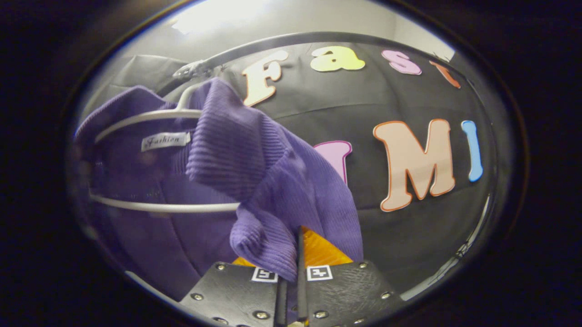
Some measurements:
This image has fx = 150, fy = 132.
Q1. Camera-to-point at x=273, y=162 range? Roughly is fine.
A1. 11 centimetres

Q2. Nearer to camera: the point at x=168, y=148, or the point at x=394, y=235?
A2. The point at x=168, y=148

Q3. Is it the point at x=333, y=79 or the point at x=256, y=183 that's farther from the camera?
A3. The point at x=333, y=79

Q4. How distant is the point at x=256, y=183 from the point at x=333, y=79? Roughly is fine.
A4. 56 centimetres

